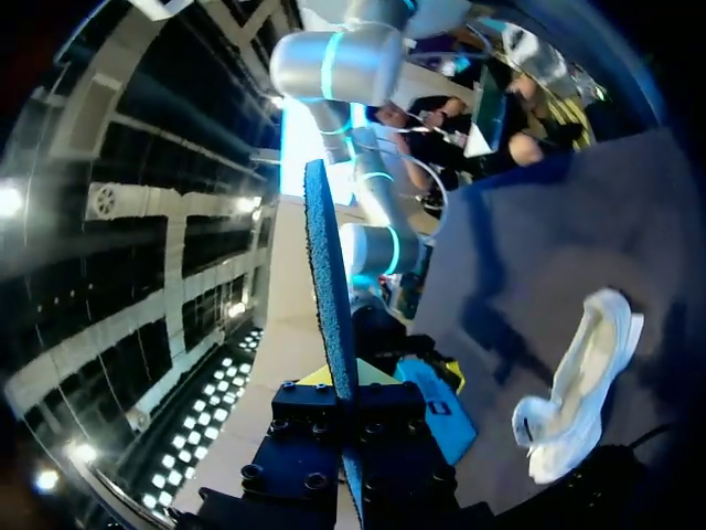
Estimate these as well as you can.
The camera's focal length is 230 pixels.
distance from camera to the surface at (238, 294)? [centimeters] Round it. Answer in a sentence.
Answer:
The surface at (238, 294) appears at a camera distance of 680 cm.
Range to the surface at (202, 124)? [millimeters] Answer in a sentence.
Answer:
The range from the camera to the surface at (202, 124) is 3440 mm.
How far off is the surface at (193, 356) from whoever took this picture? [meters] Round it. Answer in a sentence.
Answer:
Looking through the camera, the surface at (193, 356) is about 4.83 m away.
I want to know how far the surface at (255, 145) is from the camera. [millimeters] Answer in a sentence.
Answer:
The surface at (255, 145) has a depth from the camera of 5468 mm.
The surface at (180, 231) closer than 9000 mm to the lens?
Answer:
yes
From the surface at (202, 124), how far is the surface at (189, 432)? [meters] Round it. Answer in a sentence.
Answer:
distance from the surface at (202, 124) to the surface at (189, 432) is roughly 6.83 m
